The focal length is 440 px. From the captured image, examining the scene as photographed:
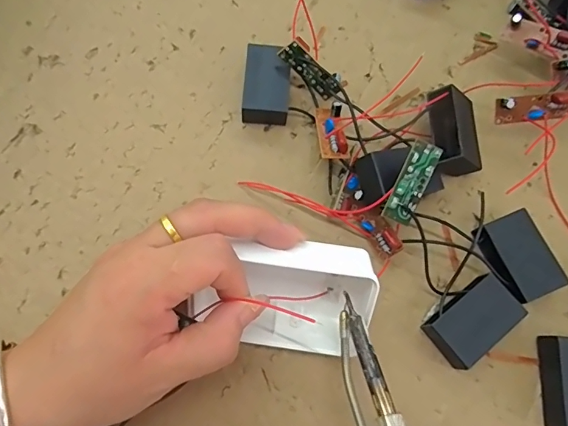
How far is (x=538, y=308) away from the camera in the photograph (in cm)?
25.8

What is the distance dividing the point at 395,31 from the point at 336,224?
5.86 inches

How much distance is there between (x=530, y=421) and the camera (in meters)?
0.24

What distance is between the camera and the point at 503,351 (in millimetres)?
250

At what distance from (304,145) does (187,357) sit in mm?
150

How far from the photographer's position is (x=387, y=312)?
0.25 meters

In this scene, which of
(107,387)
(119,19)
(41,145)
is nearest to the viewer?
(107,387)

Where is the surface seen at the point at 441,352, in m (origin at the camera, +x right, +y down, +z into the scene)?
(0.086, 0.076, 0.242)

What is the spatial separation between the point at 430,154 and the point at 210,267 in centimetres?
13.2

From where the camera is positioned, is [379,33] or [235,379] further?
[379,33]

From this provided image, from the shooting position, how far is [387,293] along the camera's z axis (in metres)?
0.26

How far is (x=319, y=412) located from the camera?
9.16 inches

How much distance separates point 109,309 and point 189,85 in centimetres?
16.6

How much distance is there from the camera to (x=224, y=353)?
18.8 centimetres

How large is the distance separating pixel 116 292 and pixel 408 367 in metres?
0.16

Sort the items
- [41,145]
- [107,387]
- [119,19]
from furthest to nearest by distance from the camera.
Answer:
[119,19]
[41,145]
[107,387]

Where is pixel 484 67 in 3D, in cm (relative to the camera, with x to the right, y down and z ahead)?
(13.8, -10.1, 30.4)

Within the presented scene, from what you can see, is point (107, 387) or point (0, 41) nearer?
point (107, 387)

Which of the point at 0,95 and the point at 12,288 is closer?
the point at 12,288

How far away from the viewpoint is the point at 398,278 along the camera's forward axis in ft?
0.84

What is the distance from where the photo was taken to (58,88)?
27.3 centimetres

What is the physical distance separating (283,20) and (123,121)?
0.13 meters

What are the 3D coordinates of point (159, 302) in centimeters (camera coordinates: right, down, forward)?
(-4.9, 3.5, 17.0)
